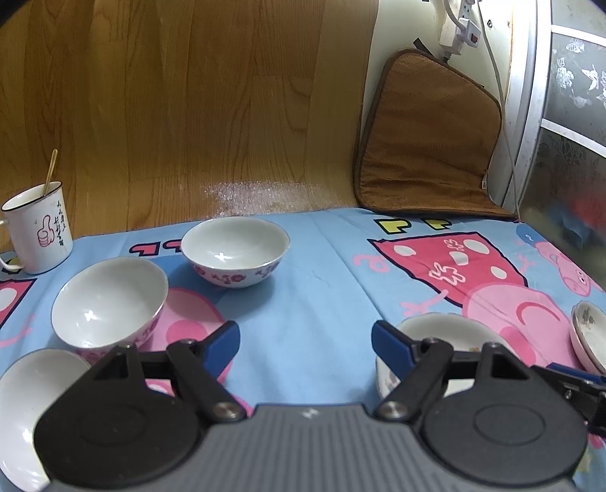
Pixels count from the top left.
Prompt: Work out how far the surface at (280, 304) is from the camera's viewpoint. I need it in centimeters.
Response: Close to 23 cm.

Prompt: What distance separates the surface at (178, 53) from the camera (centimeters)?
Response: Its depth is about 26 cm.

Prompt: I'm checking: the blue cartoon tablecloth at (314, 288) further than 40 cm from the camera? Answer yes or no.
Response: No.

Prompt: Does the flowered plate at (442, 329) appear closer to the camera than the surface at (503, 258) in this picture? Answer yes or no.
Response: Yes.

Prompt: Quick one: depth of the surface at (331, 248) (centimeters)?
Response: Estimated at 31 cm.

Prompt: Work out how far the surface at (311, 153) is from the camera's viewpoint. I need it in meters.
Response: It's 0.42 m away.

